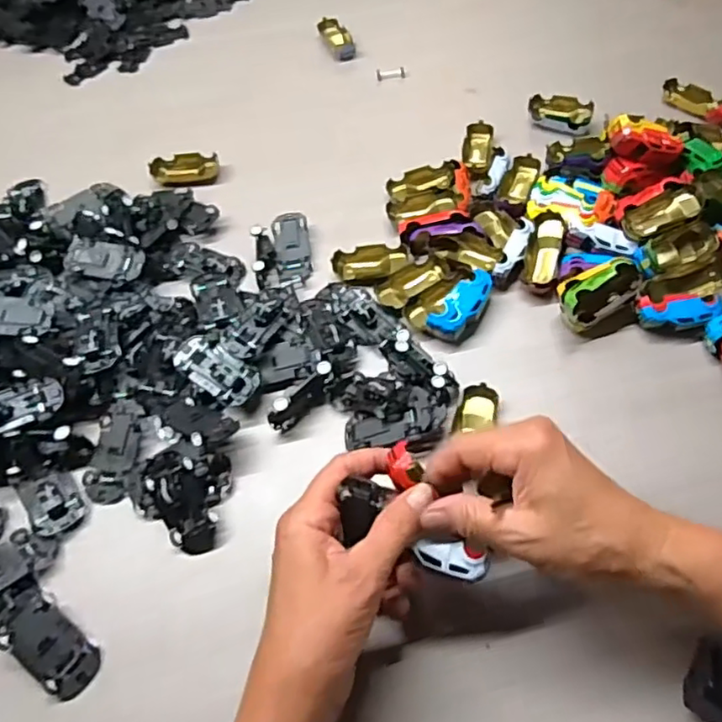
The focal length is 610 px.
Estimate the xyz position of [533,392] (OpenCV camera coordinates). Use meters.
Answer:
(0.128, 0.022, 0.437)

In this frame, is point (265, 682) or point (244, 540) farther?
point (244, 540)

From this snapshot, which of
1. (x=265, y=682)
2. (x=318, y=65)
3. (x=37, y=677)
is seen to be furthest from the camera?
(x=318, y=65)

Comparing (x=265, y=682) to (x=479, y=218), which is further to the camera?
(x=479, y=218)

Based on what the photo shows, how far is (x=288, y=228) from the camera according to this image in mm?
541

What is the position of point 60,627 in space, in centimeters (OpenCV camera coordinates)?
(-17.4, 15.4, 42.4)

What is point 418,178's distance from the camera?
1.822 ft

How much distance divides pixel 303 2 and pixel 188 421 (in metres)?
0.567

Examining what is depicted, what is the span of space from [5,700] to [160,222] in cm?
35.0

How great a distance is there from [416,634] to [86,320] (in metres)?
0.328

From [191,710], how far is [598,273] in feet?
1.271

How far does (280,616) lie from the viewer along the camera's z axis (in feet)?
1.081

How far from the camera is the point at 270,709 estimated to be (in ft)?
1.025

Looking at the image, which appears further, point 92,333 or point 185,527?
point 92,333

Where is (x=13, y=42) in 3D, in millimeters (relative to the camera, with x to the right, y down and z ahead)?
(-414, -391, 758)

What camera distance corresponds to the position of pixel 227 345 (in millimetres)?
474

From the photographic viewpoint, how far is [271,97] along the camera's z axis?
67.1 centimetres

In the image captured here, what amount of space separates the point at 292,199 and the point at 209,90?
0.693ft

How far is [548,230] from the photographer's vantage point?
486mm

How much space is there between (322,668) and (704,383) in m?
0.323

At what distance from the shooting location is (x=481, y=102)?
2.024 ft

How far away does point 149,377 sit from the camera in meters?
0.489

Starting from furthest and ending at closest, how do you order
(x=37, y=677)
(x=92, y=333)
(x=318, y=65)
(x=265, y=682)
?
(x=318, y=65), (x=92, y=333), (x=37, y=677), (x=265, y=682)
